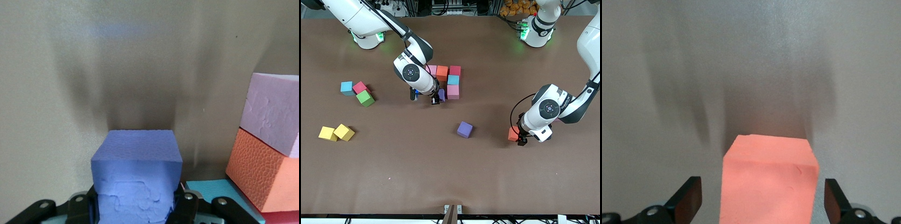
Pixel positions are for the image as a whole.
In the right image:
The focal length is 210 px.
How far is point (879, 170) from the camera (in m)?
0.197
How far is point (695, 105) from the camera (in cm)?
18.8
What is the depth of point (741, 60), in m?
0.182
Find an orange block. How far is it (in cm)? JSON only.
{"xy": [767, 192], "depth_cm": 13.6}
